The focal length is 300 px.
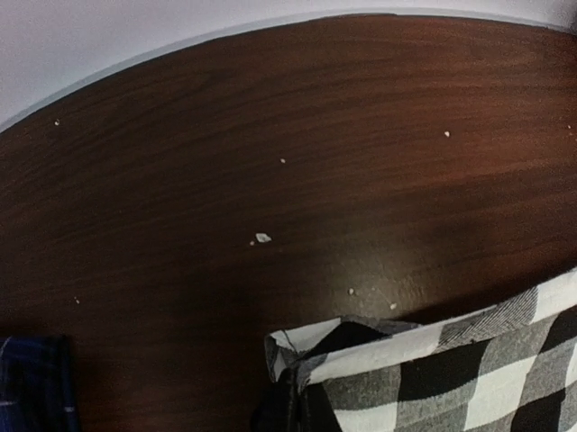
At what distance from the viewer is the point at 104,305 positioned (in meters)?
0.153

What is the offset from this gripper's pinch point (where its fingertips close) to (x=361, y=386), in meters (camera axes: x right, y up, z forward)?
(0.028, -0.020, 0.029)

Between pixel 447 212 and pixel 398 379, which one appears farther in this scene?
pixel 447 212

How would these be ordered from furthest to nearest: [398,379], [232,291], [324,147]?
[324,147] > [232,291] > [398,379]

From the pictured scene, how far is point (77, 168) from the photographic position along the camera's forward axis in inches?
7.14

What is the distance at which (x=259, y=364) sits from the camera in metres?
0.143

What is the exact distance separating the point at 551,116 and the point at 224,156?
0.886ft

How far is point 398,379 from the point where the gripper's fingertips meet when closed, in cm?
5.8

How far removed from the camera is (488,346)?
0.126 metres

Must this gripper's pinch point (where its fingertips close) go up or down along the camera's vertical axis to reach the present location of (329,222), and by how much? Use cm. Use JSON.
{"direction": "up", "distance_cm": 5.4}

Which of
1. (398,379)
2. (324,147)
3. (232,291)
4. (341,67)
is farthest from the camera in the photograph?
(341,67)

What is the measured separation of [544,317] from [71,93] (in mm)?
398

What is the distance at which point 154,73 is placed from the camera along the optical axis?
0.671 feet

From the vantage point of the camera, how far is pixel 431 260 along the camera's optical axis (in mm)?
156

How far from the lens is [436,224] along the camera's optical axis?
0.532 feet

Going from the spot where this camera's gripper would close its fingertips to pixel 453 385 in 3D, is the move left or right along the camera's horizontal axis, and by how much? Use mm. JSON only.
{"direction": "right", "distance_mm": 78}

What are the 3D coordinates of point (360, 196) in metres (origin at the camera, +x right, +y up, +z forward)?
(0.036, 0.016, 0.168)

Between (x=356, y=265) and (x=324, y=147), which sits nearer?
(x=356, y=265)

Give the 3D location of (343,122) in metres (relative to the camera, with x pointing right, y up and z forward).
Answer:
(0.030, 0.065, 0.183)

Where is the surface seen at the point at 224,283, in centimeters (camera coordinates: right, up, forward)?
(-3.8, -3.1, 15.6)

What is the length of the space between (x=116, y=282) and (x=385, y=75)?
227 mm

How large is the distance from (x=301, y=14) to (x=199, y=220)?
0.199 metres

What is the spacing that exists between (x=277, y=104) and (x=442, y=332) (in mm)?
165

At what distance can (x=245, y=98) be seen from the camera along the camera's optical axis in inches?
7.53

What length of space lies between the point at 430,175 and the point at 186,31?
237 millimetres

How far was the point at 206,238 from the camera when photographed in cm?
16.4
